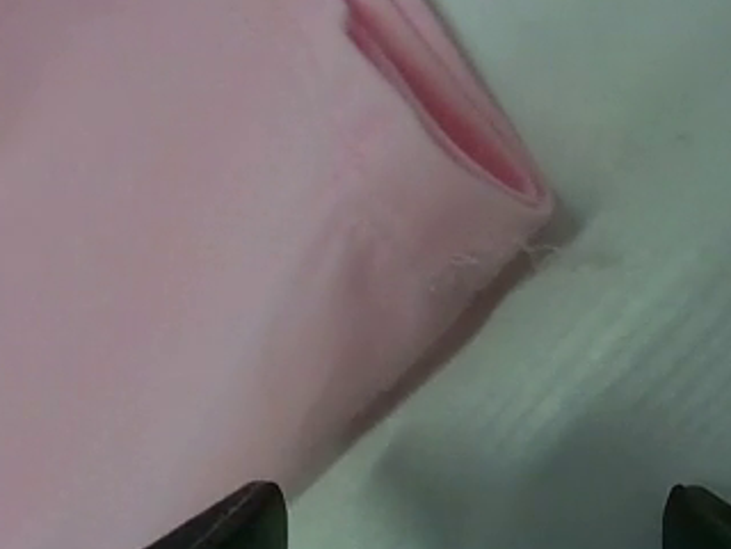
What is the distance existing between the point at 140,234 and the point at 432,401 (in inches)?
3.02

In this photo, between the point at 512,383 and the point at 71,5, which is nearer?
the point at 512,383

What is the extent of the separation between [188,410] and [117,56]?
79mm

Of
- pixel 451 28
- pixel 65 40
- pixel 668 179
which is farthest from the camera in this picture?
pixel 65 40

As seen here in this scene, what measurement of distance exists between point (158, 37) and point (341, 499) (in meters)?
0.105

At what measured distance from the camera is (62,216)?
0.212 m

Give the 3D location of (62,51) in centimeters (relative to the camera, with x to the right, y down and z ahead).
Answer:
(-6.6, -4.9, 21.6)

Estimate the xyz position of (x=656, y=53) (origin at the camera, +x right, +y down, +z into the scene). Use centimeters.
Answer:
(4.9, -3.7, 15.0)

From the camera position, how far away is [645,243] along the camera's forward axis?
0.147m

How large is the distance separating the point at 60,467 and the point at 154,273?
0.162 ft

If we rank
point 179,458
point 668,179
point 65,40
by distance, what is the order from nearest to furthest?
point 668,179
point 179,458
point 65,40

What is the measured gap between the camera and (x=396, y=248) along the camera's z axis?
16.9cm

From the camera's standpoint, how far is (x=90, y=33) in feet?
0.698

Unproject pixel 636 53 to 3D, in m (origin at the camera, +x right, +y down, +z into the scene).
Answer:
(0.046, -0.037, 0.152)

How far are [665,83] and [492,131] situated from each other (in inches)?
1.22

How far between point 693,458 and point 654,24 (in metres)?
0.073

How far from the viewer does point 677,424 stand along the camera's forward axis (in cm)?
14.1

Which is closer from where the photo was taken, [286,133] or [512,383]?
[512,383]

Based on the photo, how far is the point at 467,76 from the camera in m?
0.166

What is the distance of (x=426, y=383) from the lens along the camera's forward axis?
16.4cm

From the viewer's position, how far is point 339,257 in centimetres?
17.5

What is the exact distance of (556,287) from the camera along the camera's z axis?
15.4 cm
